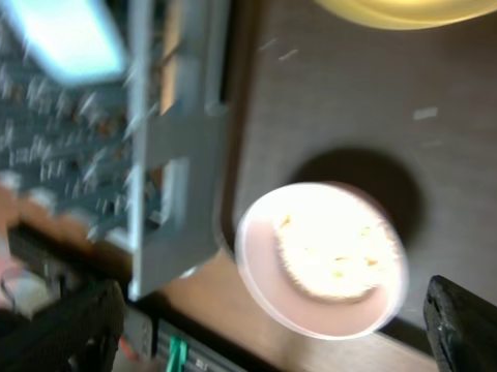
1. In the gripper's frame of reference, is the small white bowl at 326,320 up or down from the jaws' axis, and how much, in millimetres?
It's 133 millimetres down in the gripper's frame.
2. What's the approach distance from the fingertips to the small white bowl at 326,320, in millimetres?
Estimated 121 millimetres.
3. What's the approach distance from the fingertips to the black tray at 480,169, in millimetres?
Estimated 127 millimetres.
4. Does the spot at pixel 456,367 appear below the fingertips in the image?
Yes.
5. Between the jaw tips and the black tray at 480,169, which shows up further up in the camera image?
In the camera image, the black tray at 480,169 appears further up.
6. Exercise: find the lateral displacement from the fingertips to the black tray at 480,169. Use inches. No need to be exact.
I'd say 5 inches to the right.
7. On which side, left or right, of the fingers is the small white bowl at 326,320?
Right, as far as I can tell.
